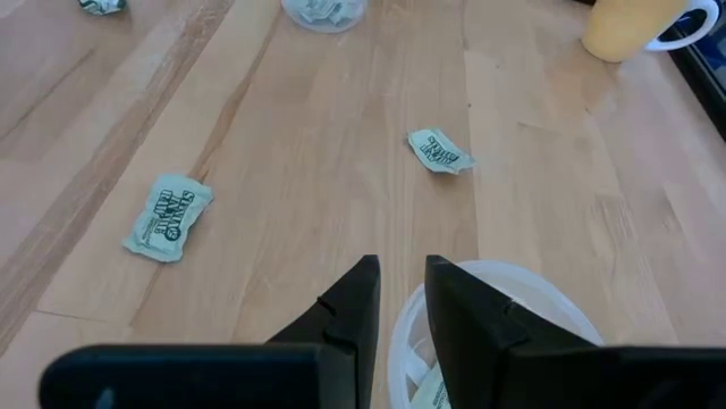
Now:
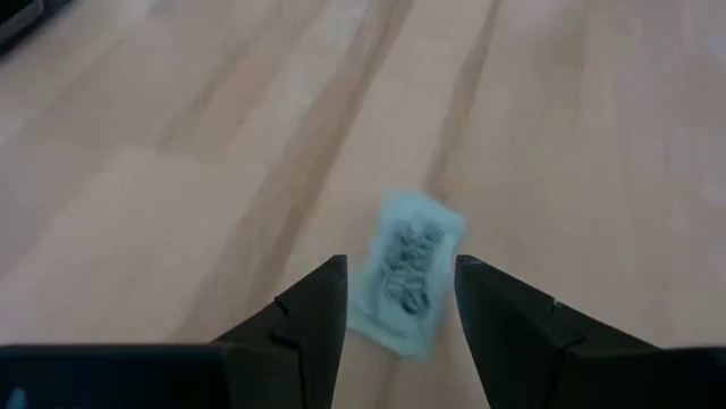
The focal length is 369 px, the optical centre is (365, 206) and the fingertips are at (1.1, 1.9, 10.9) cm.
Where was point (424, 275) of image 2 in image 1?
[180, 219]
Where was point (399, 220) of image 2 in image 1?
[166, 190]
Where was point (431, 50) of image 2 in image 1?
[210, 85]
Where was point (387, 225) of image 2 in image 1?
[158, 193]
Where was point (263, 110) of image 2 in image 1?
[77, 126]
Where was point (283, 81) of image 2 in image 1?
[94, 106]
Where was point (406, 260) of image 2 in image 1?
[170, 212]
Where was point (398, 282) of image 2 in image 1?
[164, 224]
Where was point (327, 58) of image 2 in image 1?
[130, 89]
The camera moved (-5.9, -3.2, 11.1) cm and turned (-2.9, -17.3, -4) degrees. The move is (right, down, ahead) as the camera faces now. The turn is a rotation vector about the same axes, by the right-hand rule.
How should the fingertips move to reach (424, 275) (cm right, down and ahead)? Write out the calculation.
In image 1: (180, 219)
Lens distortion: small
Without the rotation = (180, 219) rotated by (2.9, 17.3, 4) degrees = (305, 192)
Disparity in x = 305 - 424 = -119 px
Pixels from centre = 305 - 365 = -60 px
Depth = (focal length * move right - pixels from centre * move ahead) / disparity = (369 * (-5.9) - (-60) * 11.1) / (-119) = (-2177.1 - (-666)) / (-119) = -1511.1 / (-119) = 12.7 cm
Right of the camera = (x - centre x) * depth / focal length = (424 - 365) * 12.7 / 369 = 2.0 cm
Down from the camera = (y - centre y) * depth / focal length = (275 - 206) * 12.7 / 369 = 2.4 cm
From the fingertips = (right, down, depth) - fingertips = (2.0, 2.4, 12.7) - (1.1, 1.9, 10.9) = (0.9, 0.5, 1.8) cm
Between the fingers? maybe
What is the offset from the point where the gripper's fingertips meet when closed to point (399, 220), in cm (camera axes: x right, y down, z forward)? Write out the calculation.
In image 1: (166, 190)
Lens distortion: small
Without the rotation = (166, 190) rotated by (2.9, 17.3, 4) degrees = (294, 165)
Disparity in x = 294 - 399 = -105 px
Pixels from centre = 294 - 365 = -71 px
Depth = (focal length * move right - pixels from centre * move ahead) / disparity = (369 * (-5.9) - (-71) * 11.1) / (-105) = (-2177.1 - (-788.1)) / (-105) = -1389 / (-105) = 13.2 cm
Right of the camera = (x - centre x) * depth / focal length = (399 - 365) * 13.2 / 369 = 1.2 cm
Down from the camera = (y - centre y) * depth / focal length = (220 - 206) * 13.2 / 369 = 0.5 cm
From the fingertips = (right, down, depth) - fingertips = (1.2, 0.5, 13.2) - (1.1, 1.9, 10.9) = (0.1, -1.4, 2.3) cm
Between the fingers? no
